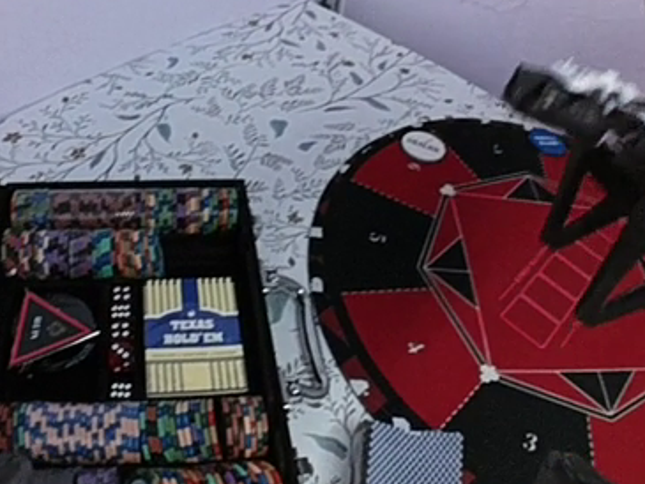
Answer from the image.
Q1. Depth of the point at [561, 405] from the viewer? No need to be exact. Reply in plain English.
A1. The distance from the camera to the point at [561, 405] comes out to 438 mm.

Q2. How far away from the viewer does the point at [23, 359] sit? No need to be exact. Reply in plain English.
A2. Measured from the camera, the point at [23, 359] is 358 mm away.

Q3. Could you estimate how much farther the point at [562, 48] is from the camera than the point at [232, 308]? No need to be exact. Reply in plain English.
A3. From the camera, the point at [562, 48] is more distant than the point at [232, 308] by 287 mm.

